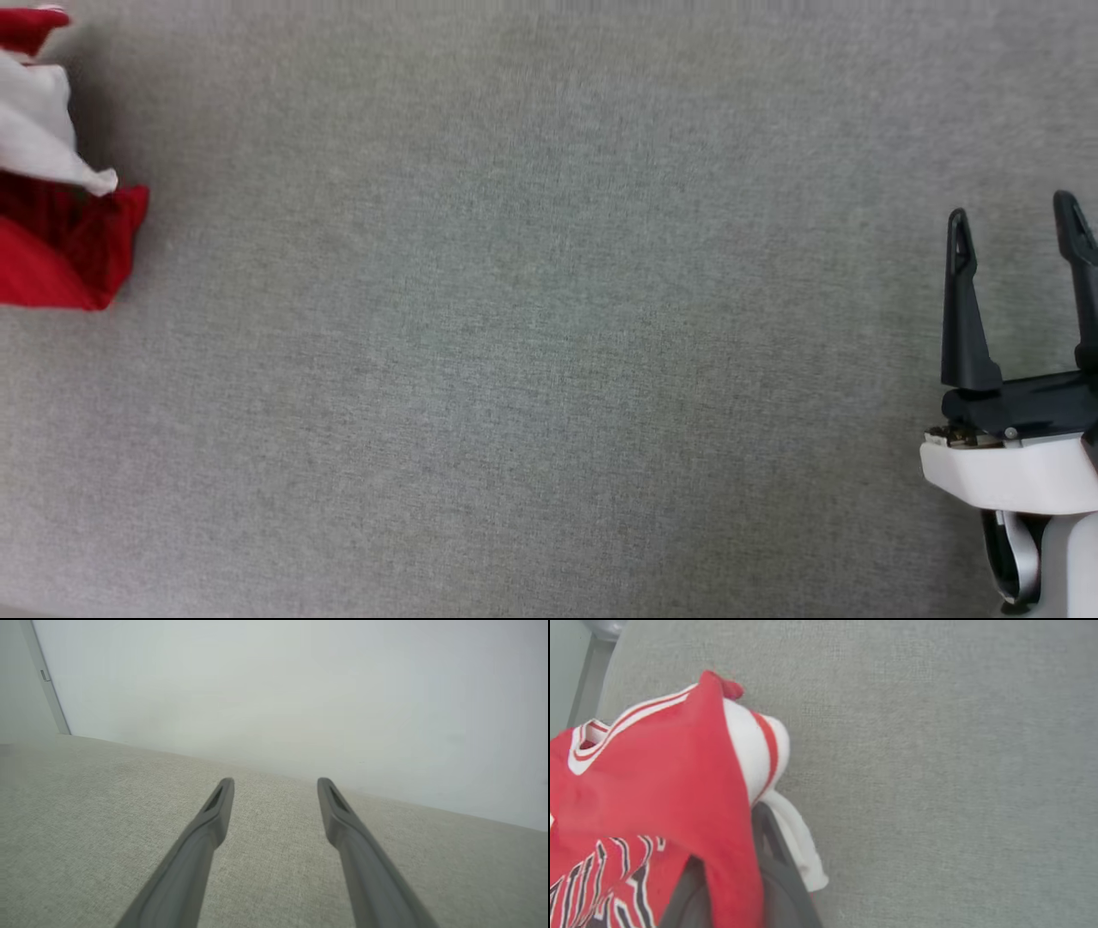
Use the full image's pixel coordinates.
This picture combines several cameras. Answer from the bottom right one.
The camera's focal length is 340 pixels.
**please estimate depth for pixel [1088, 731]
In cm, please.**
26.8 cm

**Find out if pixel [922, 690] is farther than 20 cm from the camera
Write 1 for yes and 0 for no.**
1

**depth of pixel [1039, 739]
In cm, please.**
26.3 cm

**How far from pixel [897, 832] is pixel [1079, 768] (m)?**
0.132 m

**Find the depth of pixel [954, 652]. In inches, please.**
11.1 in

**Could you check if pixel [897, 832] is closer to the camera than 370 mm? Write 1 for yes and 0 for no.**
1

